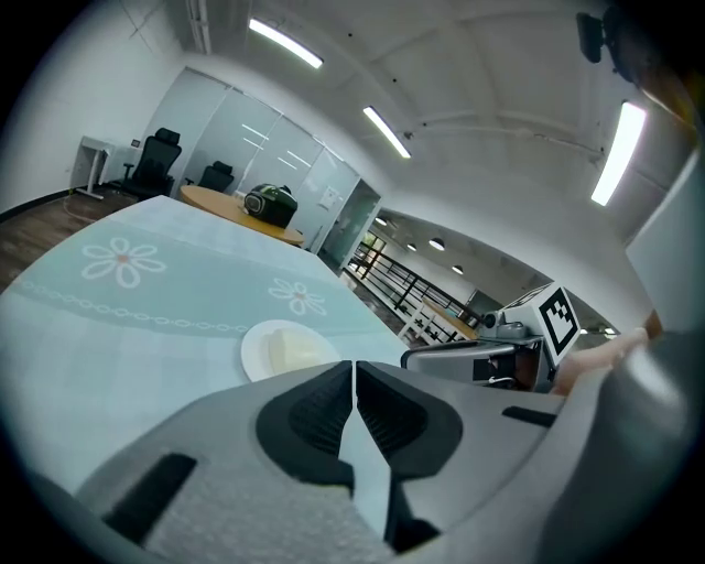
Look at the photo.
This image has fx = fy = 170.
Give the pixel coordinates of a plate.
<256, 351>
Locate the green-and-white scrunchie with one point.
Green-and-white scrunchie not visible
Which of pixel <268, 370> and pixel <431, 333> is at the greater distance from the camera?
Pixel <431, 333>
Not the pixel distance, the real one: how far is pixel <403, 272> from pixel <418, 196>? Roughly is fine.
6 feet
